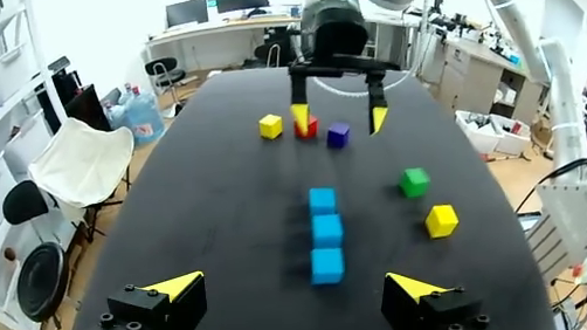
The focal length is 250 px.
[request] What's the blue cube at x=326, y=262's width (cm)? Number only.
[reply] 3.2
[request] The yellow cube at x=441, y=221 is how far from the camera (cm)? Number only.
[reply] 27.2
[request] Work out how far the purple cube at x=337, y=137 is from the camera's viewpoint. (Unit: cm) Number only.
[reply] 41.7
